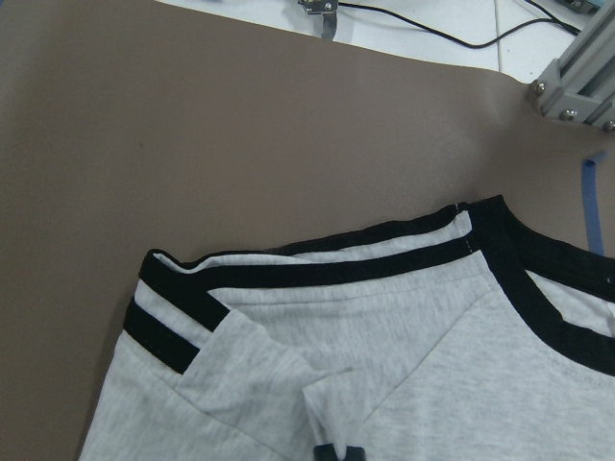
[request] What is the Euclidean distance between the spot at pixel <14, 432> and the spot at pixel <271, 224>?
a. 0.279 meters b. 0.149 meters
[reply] b
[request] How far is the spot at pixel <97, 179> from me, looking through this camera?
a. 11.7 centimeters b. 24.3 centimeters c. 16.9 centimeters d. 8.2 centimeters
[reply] b
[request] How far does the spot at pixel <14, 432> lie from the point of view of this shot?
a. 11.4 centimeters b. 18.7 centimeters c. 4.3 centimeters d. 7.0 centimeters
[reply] b
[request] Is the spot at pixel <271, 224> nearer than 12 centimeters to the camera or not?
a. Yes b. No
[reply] b
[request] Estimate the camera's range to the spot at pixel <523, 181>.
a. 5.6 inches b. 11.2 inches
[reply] b
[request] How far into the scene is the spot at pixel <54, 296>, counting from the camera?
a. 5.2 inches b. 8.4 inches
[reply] b
